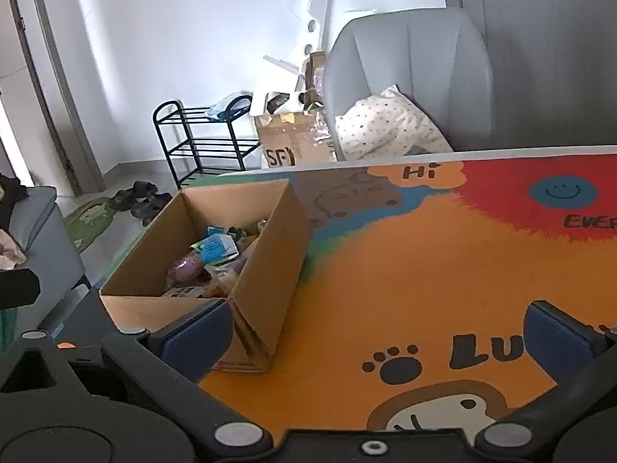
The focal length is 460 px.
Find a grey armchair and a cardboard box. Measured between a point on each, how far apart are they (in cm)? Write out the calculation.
Grey armchair: at (431, 51), depth ~ 120.6 cm
Cardboard box: at (260, 296), depth ~ 39.6 cm
Gap in the image plane ~ 54.0 cm
Depth gap = 120.6 - 39.6 = 81.0 cm
Straight-line distance = sqrt(gap in the image plane**2 + depth gap**2) = sqrt(54.0**2 + 81.0**2) = 97.3 cm
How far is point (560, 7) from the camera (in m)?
1.810
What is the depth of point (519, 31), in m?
1.913
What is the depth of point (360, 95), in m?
1.252
